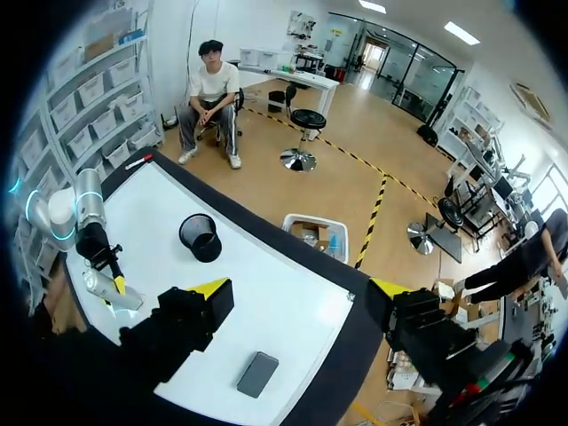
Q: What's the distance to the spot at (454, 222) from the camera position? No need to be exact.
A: 45in
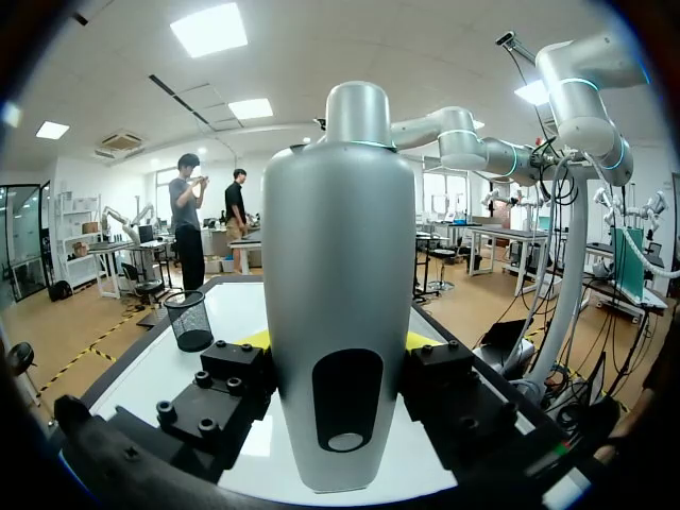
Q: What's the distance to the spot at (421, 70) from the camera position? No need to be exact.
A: 72in
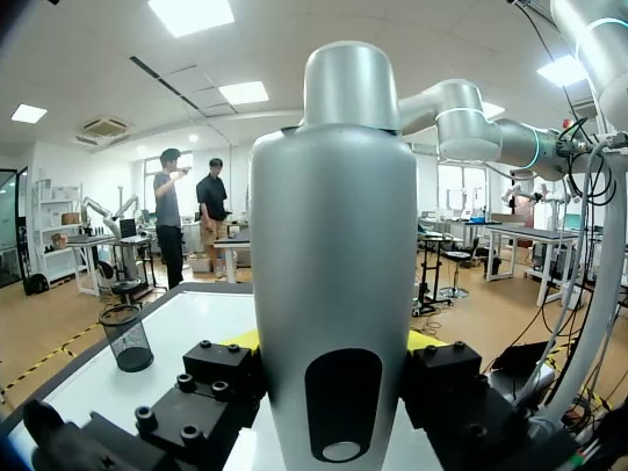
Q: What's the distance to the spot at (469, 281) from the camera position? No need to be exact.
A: 110in
